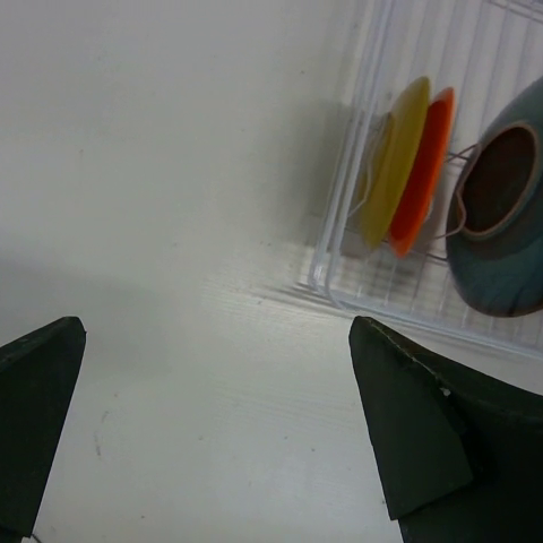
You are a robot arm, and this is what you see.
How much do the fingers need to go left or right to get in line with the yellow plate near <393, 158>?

right by 12.5cm

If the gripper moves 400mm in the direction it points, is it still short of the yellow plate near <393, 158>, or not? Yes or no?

no

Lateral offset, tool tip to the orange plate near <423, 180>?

right by 14.5cm

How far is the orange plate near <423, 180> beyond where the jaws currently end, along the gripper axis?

17.3cm

